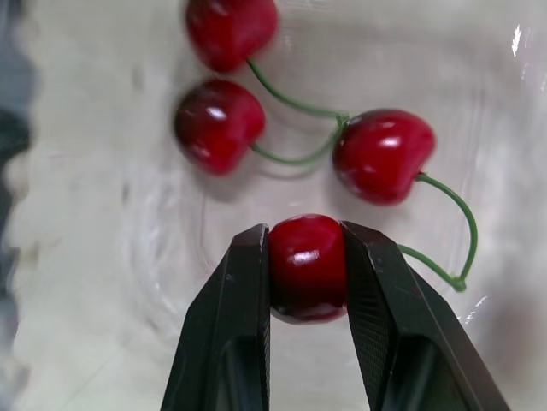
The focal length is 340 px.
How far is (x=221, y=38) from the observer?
10.9 centimetres

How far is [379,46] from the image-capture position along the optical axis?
0.125m

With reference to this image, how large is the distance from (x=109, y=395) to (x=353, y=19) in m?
0.182

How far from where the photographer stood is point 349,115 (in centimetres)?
12.7

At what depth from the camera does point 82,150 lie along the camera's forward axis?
0.135 meters

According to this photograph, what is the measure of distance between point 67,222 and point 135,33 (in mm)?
81

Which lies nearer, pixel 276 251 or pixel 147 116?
pixel 276 251

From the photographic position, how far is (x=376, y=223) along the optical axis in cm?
12.9

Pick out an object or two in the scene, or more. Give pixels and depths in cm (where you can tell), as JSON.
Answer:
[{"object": "stem", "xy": [473, 228]}, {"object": "held cherry", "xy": [308, 266], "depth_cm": 8.5}]

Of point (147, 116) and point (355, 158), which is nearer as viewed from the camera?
point (355, 158)

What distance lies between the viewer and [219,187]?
0.437ft

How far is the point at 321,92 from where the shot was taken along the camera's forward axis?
0.127 metres

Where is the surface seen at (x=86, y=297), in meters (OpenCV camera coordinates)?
(-0.079, 0.038, 0.140)

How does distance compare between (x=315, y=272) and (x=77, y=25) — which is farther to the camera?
(x=77, y=25)

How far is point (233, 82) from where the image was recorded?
118mm

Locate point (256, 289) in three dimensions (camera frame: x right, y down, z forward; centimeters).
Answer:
(-0.3, 1.7, 6.7)

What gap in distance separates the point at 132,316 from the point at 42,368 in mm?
47

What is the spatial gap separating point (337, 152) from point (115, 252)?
0.098 meters
